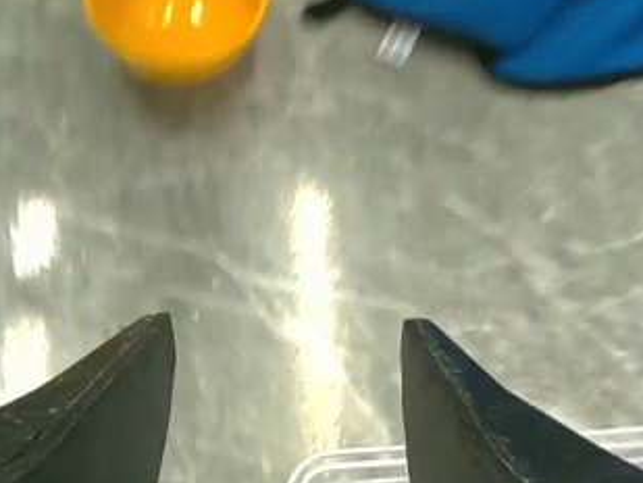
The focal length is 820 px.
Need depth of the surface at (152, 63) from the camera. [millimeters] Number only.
475

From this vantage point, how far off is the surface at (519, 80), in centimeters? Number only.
55.5

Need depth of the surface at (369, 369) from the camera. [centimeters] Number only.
48.1

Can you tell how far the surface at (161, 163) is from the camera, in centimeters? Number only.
51.5

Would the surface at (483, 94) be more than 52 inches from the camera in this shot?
No

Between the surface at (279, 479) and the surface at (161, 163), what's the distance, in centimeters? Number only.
20.6

